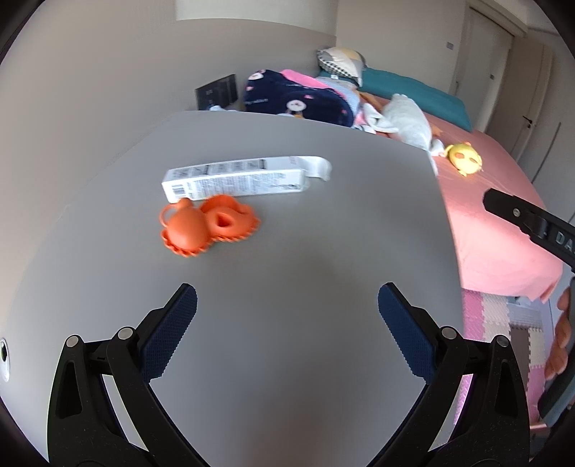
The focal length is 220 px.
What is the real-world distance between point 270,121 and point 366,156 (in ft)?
0.55

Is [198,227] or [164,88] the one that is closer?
[198,227]

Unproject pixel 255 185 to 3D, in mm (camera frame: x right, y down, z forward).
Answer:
(-32, -42, 212)

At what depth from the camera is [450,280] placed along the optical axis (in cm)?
16.2

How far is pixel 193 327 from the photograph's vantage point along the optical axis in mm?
134

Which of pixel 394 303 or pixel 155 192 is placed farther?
pixel 155 192

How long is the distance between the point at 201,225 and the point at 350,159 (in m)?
0.20

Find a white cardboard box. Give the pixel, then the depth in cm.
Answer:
(237,180), 20.4 cm

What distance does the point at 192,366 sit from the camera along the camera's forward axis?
0.12 m

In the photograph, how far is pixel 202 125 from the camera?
13.31 inches

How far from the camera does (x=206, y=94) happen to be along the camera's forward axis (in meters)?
0.43

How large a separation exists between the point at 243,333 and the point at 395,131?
3.302 ft

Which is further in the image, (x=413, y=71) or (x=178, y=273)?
(x=413, y=71)

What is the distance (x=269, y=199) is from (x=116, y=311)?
0.583ft

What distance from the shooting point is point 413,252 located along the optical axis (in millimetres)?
181

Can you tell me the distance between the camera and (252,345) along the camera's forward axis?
0.424 ft

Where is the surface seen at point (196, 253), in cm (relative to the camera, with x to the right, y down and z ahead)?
(-7.1, 1.8, 15.8)

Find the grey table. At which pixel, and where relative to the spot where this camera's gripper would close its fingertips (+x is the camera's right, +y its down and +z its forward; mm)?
[288, 234], offset (-1, -31, 59)

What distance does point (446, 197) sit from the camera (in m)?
0.68
